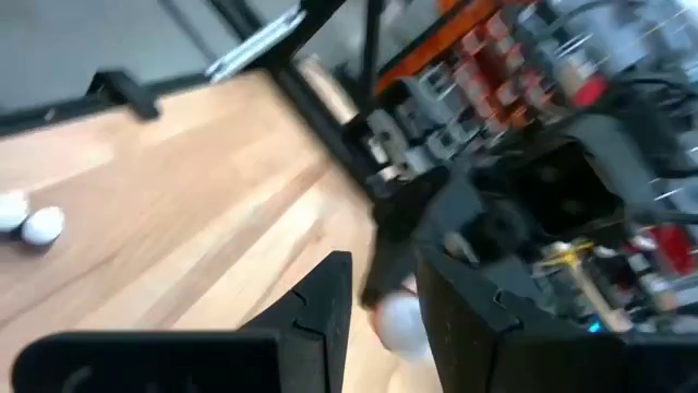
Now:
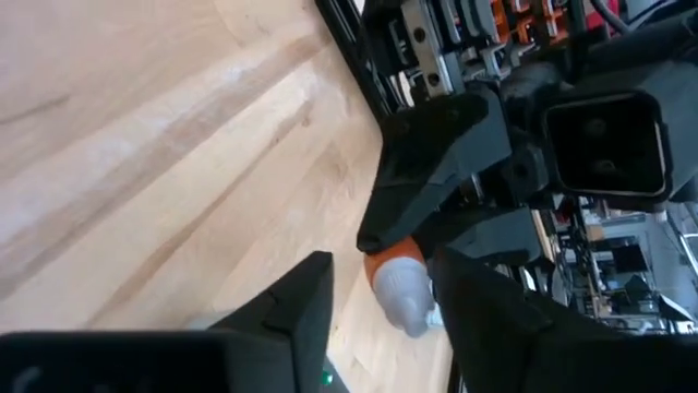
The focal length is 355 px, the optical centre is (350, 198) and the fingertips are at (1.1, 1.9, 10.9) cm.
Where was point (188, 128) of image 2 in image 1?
[212, 262]
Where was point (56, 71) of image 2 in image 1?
[106, 239]
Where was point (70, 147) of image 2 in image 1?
[113, 297]
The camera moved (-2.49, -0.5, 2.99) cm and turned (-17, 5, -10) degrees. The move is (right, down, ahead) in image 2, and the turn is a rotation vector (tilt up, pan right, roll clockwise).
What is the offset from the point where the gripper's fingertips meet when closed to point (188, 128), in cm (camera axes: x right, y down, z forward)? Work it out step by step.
Match in image 1: (212, 262)
Lens distortion: small
Corrected for the turn = (212, 262) rotated by (17, -5, 10) degrees = (175, 128)
Parallax in x = 175 − 188 = -13 px
Pixels from centre = 175 − 350 = -175 px
Depth = (focal length × move right − pixels from centre × move ahead) ÷ parallax = (355 × (-2.49) − (-175) × 2.99) ÷ (-13) = (-883.95 − (-523.25)) ÷ (-13) = -360.7 ÷ (-13) = 27.7 cm
Right of the camera = (x − centre x) × depth ÷ focal length = (188 − 350) × 27.7 ÷ 355 = -12.6 cm
Down from the camera = (y − centre y) × depth ÷ focal length = (128 − 198) × 27.7 ÷ 355 = -5.5 cm
Offset = (right, down, depth) − fingertips = (-12.6, -5.5, 27.7) − (1.1, 1.9, 10.9) = (-13.7, -7.4, 16.8) cm
Would the fingertips close on that exact spot? no
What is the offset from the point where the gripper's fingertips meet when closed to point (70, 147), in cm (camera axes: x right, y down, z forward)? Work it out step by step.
Match in image 1: (113, 297)
Lens distortion: small
Corrected for the turn = (113, 297) rotated by (17, -5, 10) degrees = (66, 146)
Parallax in x = 66 − 70 = -4 px, too small to triangulate
Depth ≈ 21.5 cm
Right of the camera ≈ -17.2 cm
Down from the camera ≈ -3.1 cm
Offset = (right, down, depth) − fingertips = (-17.2, -3.1, 21.5) − (1.1, 1.9, 10.9) = (-18.3, -5.0, 10.6) cm
Would the fingertips close on that exact spot? no
